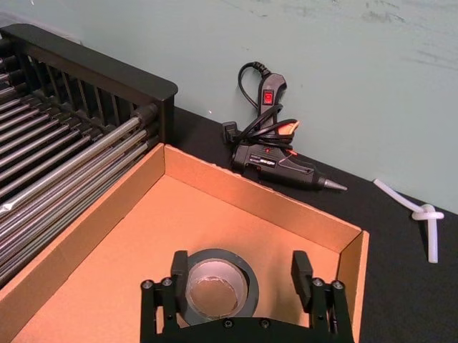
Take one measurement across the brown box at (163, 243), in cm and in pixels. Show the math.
Real size: about 22.7 cm
Endpoints: (52, 243), (367, 243)
Size in pixels = 367 - 52 = 315 px
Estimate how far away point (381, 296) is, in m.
0.23
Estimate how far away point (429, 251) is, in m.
0.26
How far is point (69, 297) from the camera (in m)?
0.20
